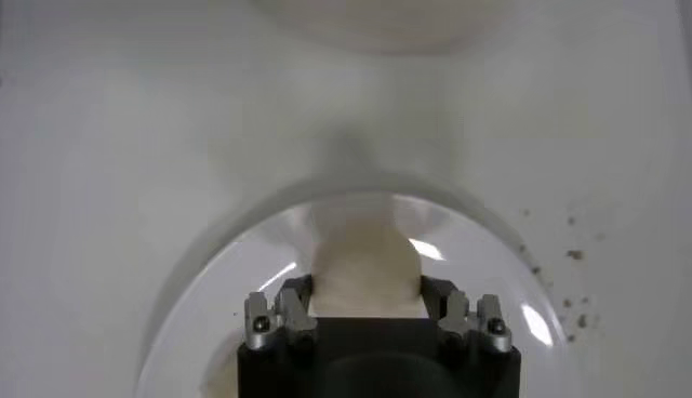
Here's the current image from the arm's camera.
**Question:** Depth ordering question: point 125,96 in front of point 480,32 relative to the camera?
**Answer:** yes

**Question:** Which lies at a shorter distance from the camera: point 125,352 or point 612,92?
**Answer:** point 125,352

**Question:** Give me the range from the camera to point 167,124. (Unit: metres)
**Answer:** 0.268 m

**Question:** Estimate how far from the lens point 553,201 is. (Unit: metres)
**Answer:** 0.307 m

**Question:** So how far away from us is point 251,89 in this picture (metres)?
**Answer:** 0.278 m

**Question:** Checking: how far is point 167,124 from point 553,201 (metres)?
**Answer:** 0.324 m

